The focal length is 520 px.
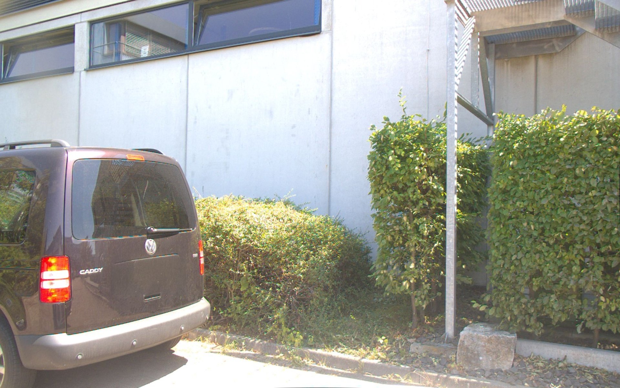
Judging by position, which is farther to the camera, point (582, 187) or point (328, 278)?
point (328, 278)

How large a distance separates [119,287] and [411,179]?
2.68 m

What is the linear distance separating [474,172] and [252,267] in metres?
2.55

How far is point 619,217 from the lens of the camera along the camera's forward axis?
404cm

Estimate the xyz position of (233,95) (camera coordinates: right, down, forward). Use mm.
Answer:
(-1371, -1519, 8753)

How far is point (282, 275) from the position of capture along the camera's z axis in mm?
5442

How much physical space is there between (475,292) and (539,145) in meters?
2.78

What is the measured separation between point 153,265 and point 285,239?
1.56m

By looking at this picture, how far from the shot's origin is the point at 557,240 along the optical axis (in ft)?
13.9

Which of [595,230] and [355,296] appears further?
[355,296]

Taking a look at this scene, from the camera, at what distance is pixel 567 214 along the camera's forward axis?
4175 millimetres

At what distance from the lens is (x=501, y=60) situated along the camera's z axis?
22.0 feet

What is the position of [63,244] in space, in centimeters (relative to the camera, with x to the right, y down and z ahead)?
(-171, 35, 354)

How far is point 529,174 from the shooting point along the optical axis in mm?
4347

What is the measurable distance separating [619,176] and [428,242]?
1713mm

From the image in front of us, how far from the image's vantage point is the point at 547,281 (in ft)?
14.1

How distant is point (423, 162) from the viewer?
4.83 meters

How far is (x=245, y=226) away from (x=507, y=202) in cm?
261

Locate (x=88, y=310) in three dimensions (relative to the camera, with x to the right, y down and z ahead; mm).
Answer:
(-1576, 794, 3630)

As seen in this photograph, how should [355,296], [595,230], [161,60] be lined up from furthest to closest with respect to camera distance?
[161,60] → [355,296] → [595,230]

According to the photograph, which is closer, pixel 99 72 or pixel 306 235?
pixel 306 235

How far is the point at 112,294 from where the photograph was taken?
378 centimetres

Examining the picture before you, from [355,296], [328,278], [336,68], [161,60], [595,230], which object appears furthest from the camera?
[161,60]
